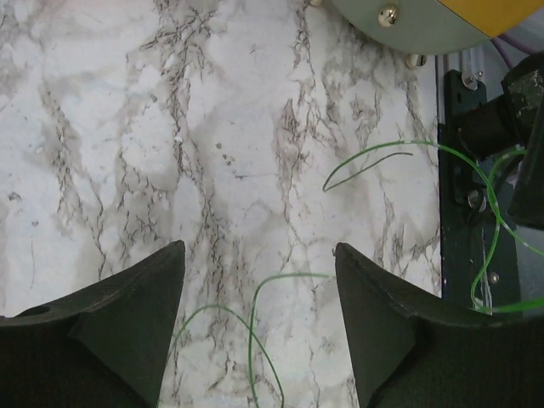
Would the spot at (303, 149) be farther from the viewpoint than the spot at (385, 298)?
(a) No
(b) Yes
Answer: b
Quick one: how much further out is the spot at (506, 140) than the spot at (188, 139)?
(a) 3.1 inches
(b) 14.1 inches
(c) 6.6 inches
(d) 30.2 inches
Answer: a
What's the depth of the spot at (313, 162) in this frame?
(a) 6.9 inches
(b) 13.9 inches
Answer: b
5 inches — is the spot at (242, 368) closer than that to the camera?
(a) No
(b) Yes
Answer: a
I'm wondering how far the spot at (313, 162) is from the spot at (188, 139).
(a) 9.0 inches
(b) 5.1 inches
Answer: b
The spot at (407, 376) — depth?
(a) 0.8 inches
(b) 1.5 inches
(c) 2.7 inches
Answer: c
